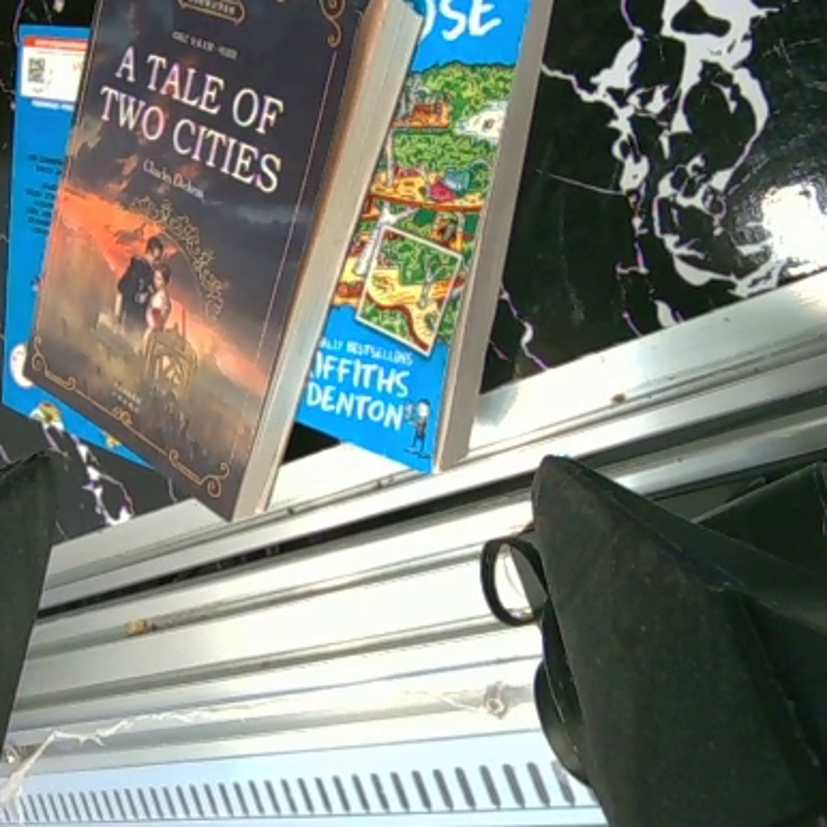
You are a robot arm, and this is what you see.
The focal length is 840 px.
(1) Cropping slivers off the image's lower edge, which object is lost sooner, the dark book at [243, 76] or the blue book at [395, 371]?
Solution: the blue book
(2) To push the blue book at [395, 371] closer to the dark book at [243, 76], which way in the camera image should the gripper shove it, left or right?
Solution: left
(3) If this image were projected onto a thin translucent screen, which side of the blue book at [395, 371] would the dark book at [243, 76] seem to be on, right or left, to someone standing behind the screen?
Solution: right
